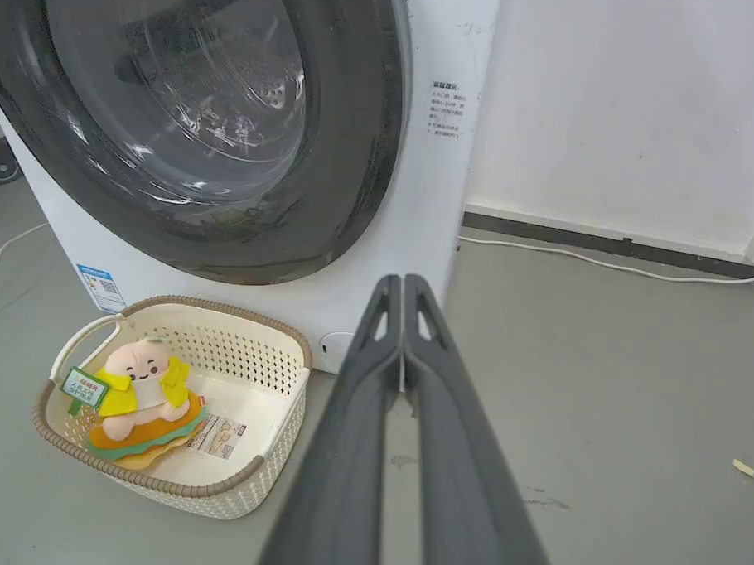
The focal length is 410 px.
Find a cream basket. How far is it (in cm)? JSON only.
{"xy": [245, 352], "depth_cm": 62.0}
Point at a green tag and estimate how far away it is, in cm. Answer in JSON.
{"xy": [83, 385], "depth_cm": 48.9}
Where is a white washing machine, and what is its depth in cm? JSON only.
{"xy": [234, 103], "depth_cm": 45.4}
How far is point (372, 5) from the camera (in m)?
0.279
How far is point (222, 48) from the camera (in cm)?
41.8
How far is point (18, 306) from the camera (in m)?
0.772
